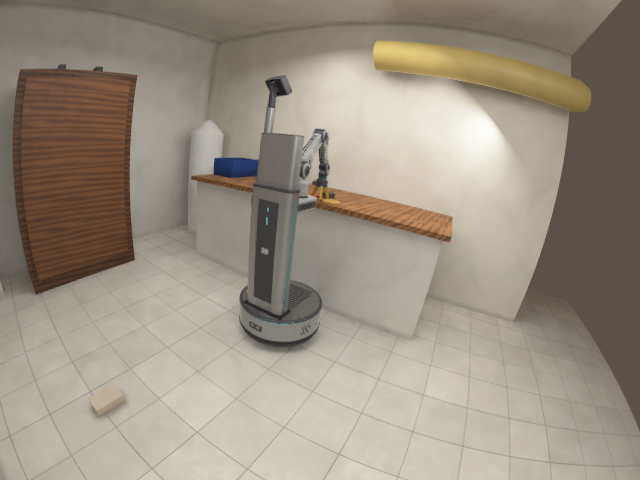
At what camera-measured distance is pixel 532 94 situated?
1588 mm

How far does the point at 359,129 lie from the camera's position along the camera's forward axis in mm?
2578

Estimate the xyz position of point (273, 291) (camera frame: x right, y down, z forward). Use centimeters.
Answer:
(-27.1, 30.0, 159.3)

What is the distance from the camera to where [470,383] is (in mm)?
1506

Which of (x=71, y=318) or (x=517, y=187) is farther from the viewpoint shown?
(x=517, y=187)

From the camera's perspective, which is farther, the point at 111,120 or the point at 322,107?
the point at 322,107

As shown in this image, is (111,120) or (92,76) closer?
(92,76)

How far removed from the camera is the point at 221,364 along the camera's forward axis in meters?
1.48

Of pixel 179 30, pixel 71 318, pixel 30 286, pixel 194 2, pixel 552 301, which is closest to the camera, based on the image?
pixel 71 318

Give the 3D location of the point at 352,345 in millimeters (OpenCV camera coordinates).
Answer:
(226, 733, 1839)

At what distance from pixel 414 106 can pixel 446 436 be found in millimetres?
2565

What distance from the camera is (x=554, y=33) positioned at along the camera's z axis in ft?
4.04

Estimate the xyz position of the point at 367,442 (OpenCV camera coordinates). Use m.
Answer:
(0.232, 0.988, 1.100)

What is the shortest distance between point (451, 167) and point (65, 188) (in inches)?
132.57

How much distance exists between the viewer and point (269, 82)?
144.9 centimetres

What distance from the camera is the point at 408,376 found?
1.58 metres

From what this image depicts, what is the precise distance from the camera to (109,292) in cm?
185.9

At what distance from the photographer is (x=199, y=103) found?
3.28 m

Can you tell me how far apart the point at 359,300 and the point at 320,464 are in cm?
127.0

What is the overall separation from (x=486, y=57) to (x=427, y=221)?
1468 mm

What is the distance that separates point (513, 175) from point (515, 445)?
2.10m

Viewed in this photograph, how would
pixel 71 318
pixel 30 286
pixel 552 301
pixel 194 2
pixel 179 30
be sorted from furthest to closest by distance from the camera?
pixel 552 301, pixel 179 30, pixel 194 2, pixel 30 286, pixel 71 318

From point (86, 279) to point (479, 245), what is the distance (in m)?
3.67
